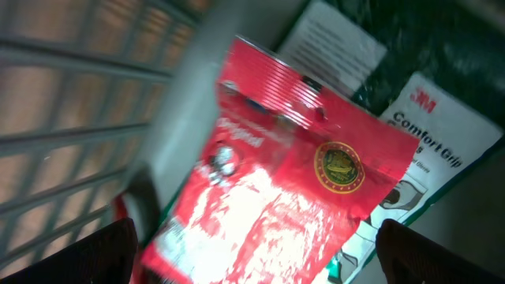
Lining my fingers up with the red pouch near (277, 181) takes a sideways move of 13 mm to the right.
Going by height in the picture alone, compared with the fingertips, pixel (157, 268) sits lower.
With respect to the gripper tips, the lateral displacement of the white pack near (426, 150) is 102 mm to the right.
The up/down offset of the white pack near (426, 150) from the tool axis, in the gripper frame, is 2 mm up.
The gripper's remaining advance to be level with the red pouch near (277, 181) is 45 mm.
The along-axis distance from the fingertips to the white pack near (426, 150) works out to 62 mm.
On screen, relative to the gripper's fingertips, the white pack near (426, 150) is higher.
